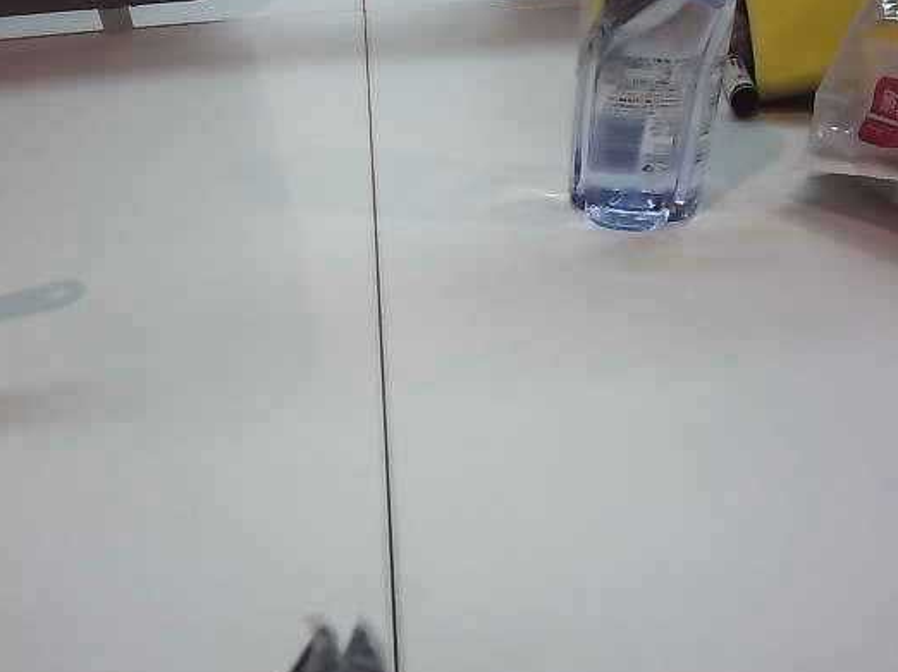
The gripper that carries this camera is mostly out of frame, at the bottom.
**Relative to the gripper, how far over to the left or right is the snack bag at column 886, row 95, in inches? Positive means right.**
+7.8

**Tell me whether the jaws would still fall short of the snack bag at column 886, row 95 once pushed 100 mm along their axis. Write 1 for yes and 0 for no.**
1

